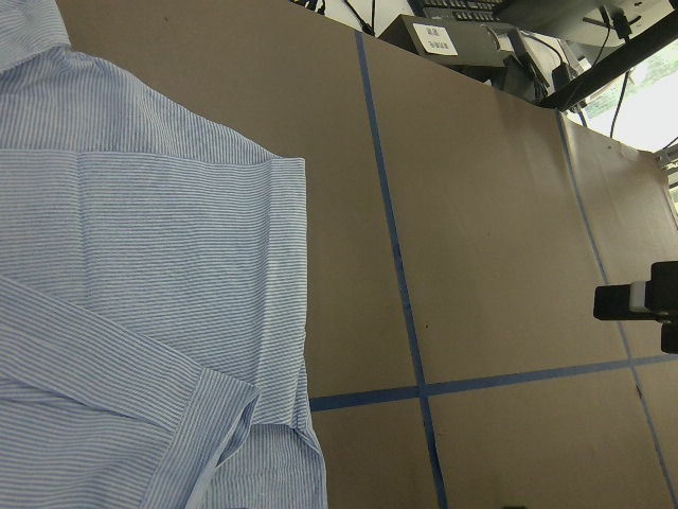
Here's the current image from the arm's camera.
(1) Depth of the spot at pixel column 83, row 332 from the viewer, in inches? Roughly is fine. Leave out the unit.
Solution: 11
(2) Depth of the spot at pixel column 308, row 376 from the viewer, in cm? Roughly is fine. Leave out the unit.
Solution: 37
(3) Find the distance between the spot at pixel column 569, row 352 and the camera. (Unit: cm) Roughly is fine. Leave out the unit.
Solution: 59
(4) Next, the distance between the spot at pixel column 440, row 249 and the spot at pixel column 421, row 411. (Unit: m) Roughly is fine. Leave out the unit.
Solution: 0.17
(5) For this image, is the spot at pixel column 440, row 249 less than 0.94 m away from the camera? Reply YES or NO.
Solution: YES.
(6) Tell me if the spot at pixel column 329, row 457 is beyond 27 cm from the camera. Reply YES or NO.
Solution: YES.
